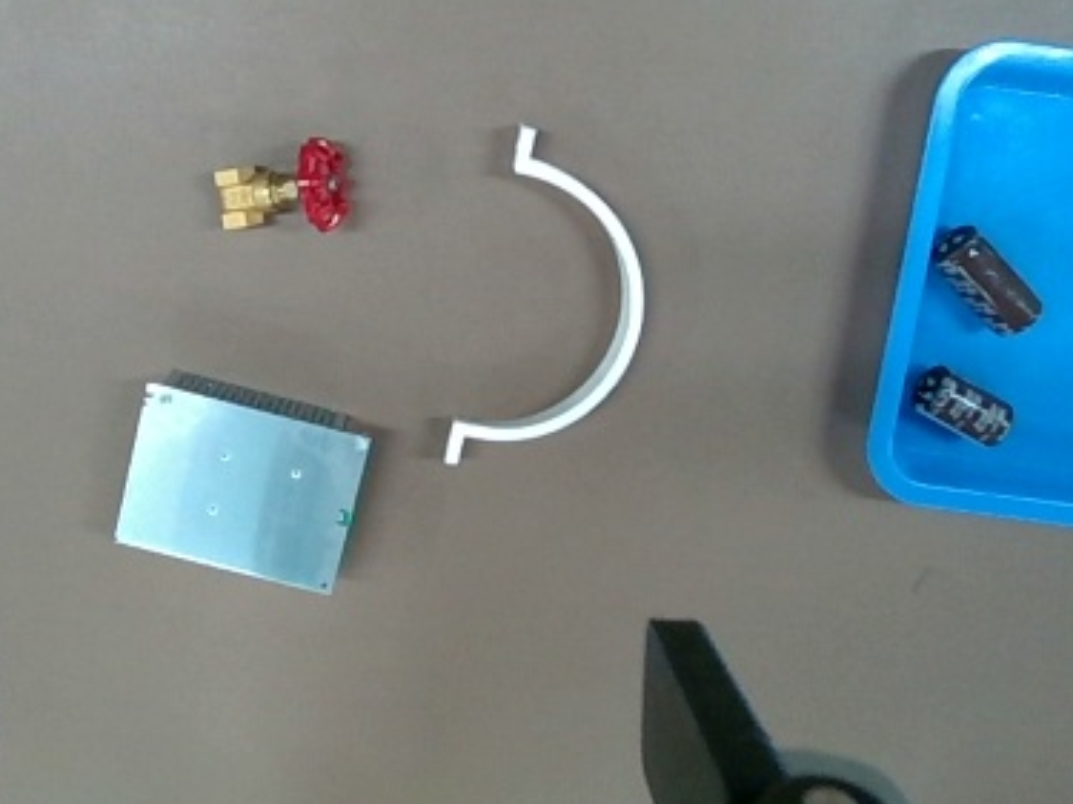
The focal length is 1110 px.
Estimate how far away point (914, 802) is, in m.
0.688
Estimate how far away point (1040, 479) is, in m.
0.643
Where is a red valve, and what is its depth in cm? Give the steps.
Pixel: (324, 178)
Edges: (316, 137), (328, 231)
Span in pixels = sqrt((328 - 316)^2 + (231 - 137)^2) = 95 px
True span: about 5.2 cm
Depth = focal length * true span / span in pixels = 1110 * 5.2 / 95 = 60.8 cm
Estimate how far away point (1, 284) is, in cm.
65.8
